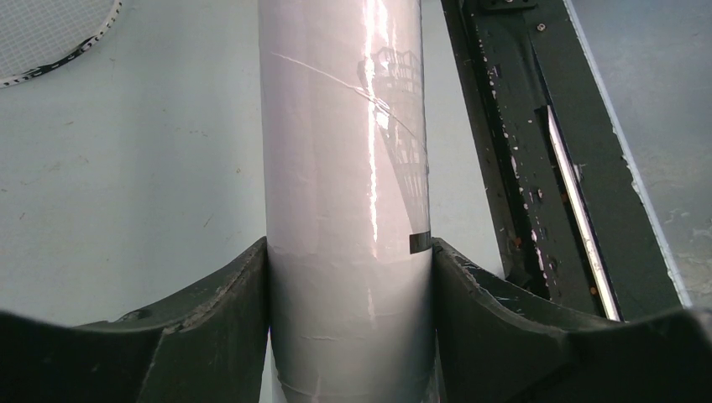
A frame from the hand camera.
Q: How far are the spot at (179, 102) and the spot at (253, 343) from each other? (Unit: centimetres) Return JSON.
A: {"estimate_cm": 36}
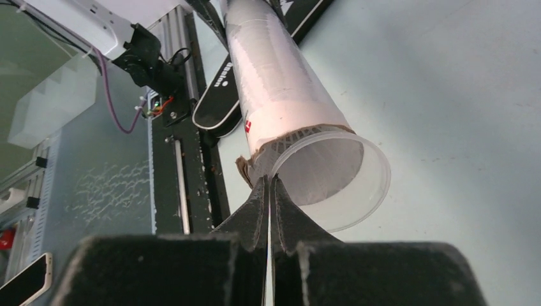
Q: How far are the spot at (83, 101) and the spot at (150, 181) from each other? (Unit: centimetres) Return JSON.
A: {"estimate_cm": 42}
